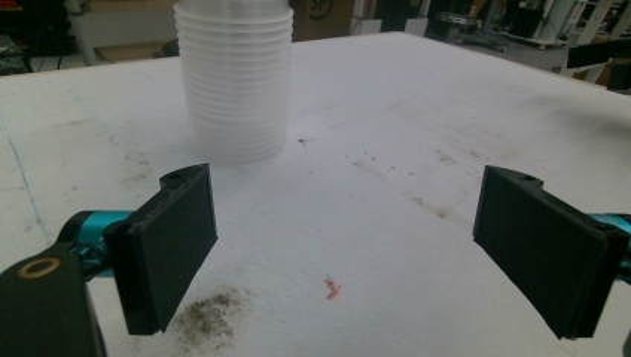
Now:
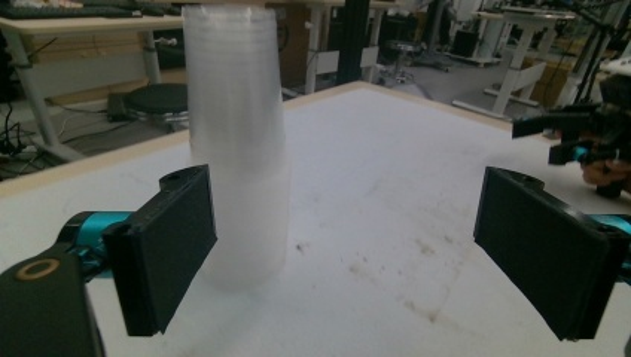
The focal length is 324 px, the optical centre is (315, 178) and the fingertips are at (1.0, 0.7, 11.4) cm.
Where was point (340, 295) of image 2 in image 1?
[338, 182]
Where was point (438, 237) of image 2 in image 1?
[462, 150]
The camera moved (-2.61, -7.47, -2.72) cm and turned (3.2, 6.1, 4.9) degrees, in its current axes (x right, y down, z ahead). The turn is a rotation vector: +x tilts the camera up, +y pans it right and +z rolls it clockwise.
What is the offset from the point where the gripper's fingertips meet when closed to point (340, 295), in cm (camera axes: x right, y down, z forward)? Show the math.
Same point in image 1: (338, 182)
Lens distortion: small
Corrected for the turn = (338, 182) rotated by (-3.2, -6.1, -4.9) degrees = (305, 200)
Disparity in y = 200 - 295 = -95 px
Pixels from centre = 200 - 178 = 22 px
Depth = (focal length * move down - pixels from centre * move ahead) / disparity = (324 * (-7.47) - 22 * (-2.72)) / (-95) = (-2420.28 - (-59.84)) / (-95) = -2360.44 / (-95) = 24.8 cm
Right of the camera = (x - centre x) * depth / focal length = (340 - 315) * 24.8 / 324 = 1.9 cm
Down from the camera = (y - centre y) * depth / focal length = (295 - 178) * 24.8 / 324 = 9.0 cm
Offset = (right, down, depth) - fingertips = (1.9, 9.0, 24.8) - (1.0, 0.7, 11.4) = (0.9, 8.3, 13.4) cm
Between the fingers? no
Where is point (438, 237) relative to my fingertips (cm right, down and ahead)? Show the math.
Same point in image 1: (462, 150)
Lens distortion: small
Corrected for the turn = (462, 150) rotated by (-3.2, -6.1, -4.9) degrees = (420, 158)
Disparity in y = 158 - 237 = -79 px
Pixels from centre = 158 - 178 = -20 px
Depth = (focal length * move down - pixels from centre * move ahead) / disparity = (324 * (-7.47) - (-20) * (-2.72)) / (-79) = (-2420.28 - 54.4) / (-79) = -2474.68 / (-79) = 31.3 cm
Right of the camera = (x - centre x) * depth / focal length = (438 - 315) * 31.3 / 324 = 11.9 cm
Down from the camera = (y - centre y) * depth / focal length = (237 - 178) * 31.3 / 324 = 5.7 cm
Offset = (right, down, depth) - fingertips = (11.9, 5.7, 31.3) - (1.0, 0.7, 11.4) = (10.9, 5.0, 19.9) cm
Between the fingers? no
